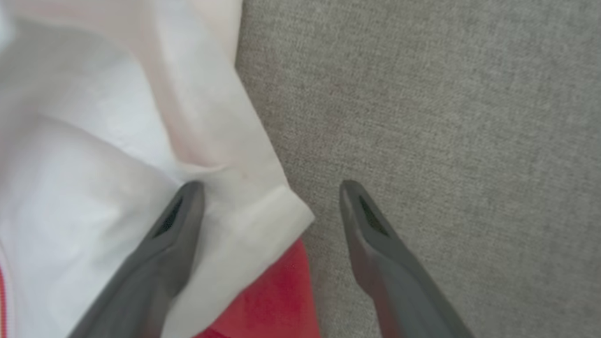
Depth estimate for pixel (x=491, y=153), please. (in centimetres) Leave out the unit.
10.9

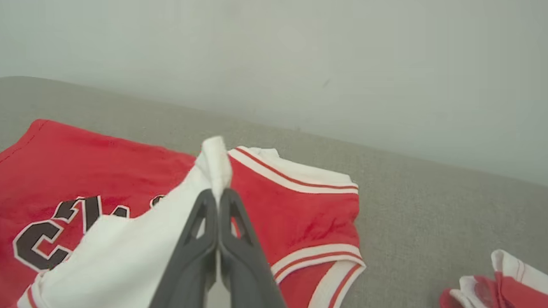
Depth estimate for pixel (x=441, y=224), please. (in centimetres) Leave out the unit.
32.5

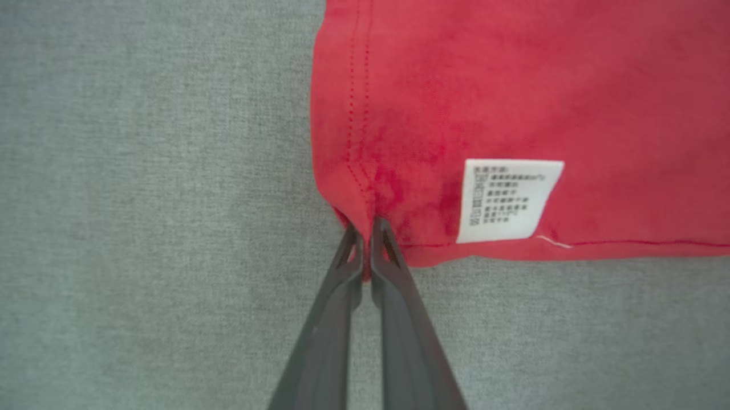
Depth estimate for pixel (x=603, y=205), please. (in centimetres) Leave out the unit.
10.1

